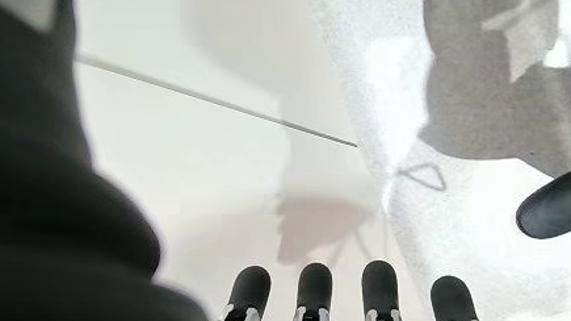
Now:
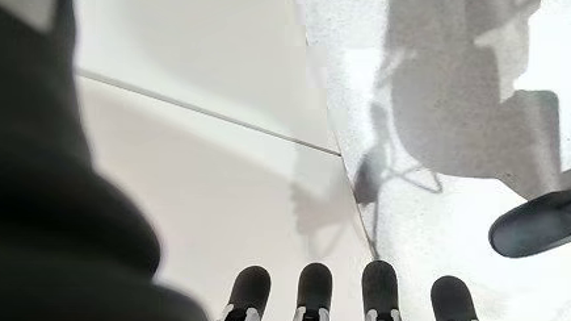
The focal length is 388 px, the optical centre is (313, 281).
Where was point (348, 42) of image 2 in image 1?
[358, 33]
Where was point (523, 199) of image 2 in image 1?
[548, 177]
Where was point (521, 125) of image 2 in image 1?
[542, 102]
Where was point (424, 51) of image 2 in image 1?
[437, 35]
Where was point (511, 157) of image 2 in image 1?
[533, 135]
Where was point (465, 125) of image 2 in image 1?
[484, 107]
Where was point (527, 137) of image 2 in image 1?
[549, 113]
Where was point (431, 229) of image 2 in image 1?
[455, 215]
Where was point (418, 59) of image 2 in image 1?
[430, 44]
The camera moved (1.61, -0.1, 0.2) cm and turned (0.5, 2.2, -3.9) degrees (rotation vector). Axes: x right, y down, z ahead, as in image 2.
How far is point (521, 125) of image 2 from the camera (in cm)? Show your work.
Same point in image 1: (542, 102)
Lens distortion: small
Corrected for the turn = (542, 102) rotated by (-0.5, -2.2, 3.9) degrees = (533, 125)
Disparity in x = 533 − 521 = 12 px
Pixels from centre = 533 − 313 = 220 px
Depth = (focal length × move right − pixels from centre × move ahead) ÷ disparity = (388 × 1.61 − 220 × 0.2) ÷ 12 = (624.68 − 44) ÷ 12 = 580.68 ÷ 12 = 48.4 cm
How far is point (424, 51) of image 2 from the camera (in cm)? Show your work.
Same point in image 1: (437, 35)
Lens distortion: small
Corrected for the turn = (437, 35) rotated by (-0.5, -2.2, 3.9) degrees = (436, 51)
Disparity in x = 436 − 424 = 12 px
Pixels from centre = 436 − 313 = 123 px
Depth = (focal length × move right − pixels from centre × move ahead) ÷ disparity = (388 × 1.61 − 123 × 0.2) ÷ 12 = (624.68 − 24.6) ÷ 12 = 600.08 ÷ 12 = 50.0 cm
